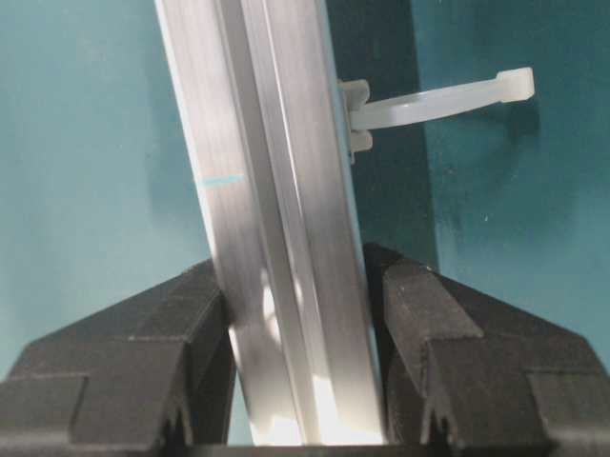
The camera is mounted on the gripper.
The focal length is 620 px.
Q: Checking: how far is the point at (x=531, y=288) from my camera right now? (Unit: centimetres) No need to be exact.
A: 18 cm
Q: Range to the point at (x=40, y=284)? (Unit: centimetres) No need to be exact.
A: 19 cm
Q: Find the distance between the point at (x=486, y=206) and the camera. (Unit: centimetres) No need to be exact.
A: 17 cm
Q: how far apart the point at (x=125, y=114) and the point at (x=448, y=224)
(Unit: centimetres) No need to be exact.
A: 10 cm
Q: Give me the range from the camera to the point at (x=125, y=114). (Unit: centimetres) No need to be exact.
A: 17 cm
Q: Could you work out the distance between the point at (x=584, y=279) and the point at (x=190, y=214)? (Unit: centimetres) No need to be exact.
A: 12 cm
